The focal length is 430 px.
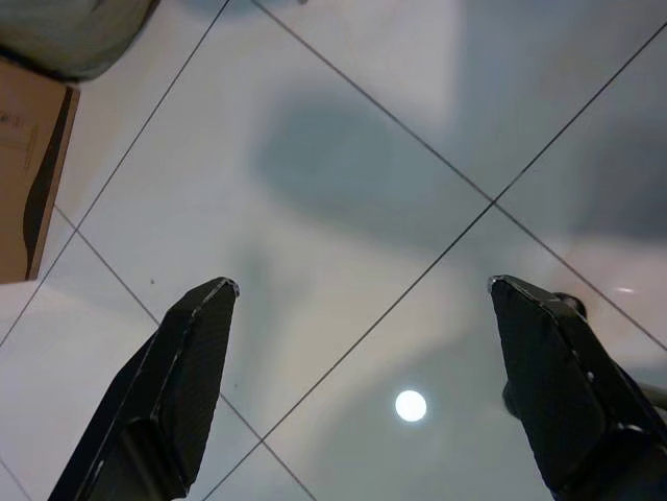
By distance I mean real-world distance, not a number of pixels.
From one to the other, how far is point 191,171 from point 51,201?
12.76 inches

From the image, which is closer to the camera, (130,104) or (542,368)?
(542,368)

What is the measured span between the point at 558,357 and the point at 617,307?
60.1 centimetres

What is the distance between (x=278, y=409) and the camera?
71.1 centimetres

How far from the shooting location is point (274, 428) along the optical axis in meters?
0.71

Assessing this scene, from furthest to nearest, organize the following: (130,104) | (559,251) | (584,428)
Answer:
1. (130,104)
2. (559,251)
3. (584,428)

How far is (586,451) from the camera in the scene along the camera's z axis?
0.232ft

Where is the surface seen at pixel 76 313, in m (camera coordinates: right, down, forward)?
(-0.516, 0.127, 0.844)

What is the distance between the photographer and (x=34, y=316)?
85.1cm

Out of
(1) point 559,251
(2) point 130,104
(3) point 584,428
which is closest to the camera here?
(3) point 584,428

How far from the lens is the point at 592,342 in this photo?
0.08 m

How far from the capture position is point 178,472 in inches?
2.99

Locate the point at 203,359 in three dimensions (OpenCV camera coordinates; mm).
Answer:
(-27, 22, 87)

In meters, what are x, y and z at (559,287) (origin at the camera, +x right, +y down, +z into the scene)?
(0.314, 0.053, 0.597)

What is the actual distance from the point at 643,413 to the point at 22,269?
1082 mm

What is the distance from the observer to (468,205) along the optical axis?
2.080 feet

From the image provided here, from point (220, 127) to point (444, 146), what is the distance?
17.14 inches

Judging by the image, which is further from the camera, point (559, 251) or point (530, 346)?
point (559, 251)

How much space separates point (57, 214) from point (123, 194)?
16.2 cm

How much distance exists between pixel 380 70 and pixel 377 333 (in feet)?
1.37

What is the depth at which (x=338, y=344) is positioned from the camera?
68.6cm

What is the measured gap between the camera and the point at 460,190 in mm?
638
